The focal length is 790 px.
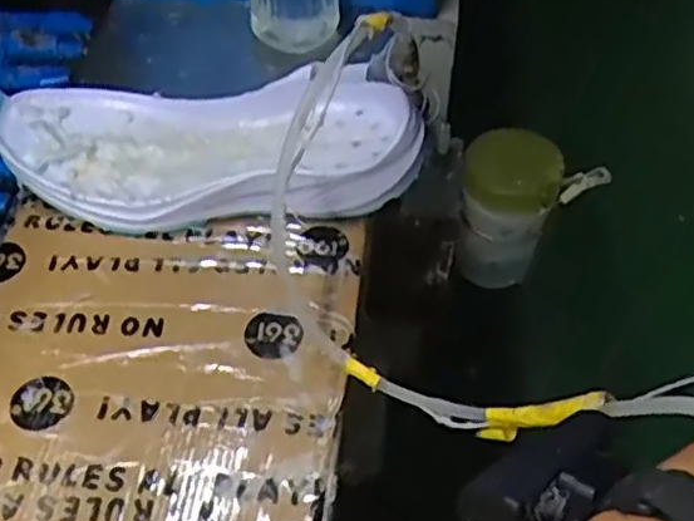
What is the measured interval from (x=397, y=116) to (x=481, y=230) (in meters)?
0.17

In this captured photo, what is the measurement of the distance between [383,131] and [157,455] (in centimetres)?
24.2

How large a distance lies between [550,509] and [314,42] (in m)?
0.44

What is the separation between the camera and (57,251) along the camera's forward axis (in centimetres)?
50.3

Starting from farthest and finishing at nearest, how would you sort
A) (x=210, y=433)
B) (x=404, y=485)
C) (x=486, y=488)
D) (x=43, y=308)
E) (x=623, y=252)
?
(x=623, y=252)
(x=404, y=485)
(x=43, y=308)
(x=210, y=433)
(x=486, y=488)

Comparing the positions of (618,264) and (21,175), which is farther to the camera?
(618,264)

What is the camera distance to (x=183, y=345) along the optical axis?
463 millimetres

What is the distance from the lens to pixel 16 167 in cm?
50.2

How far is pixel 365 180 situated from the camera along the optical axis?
48.5 centimetres

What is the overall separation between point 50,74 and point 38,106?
5.85 inches

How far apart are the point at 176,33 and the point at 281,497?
0.40 metres

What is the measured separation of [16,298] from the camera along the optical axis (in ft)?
1.58

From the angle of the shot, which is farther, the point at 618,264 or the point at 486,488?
the point at 618,264

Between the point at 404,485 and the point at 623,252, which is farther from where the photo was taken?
the point at 623,252

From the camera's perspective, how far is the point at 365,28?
1.401ft

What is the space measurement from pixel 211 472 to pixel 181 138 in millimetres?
231

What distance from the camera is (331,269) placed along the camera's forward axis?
49.7 centimetres

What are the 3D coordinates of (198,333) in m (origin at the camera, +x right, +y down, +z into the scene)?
(-0.088, 0.043, 0.469)

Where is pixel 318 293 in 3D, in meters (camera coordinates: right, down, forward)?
(-0.018, 0.020, 0.484)

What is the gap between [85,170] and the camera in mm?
517

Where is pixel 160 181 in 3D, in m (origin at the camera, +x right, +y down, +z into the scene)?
(-0.121, -0.051, 0.514)

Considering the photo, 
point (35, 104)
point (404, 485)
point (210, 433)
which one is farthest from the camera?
point (404, 485)

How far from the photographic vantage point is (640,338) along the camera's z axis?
5.909ft
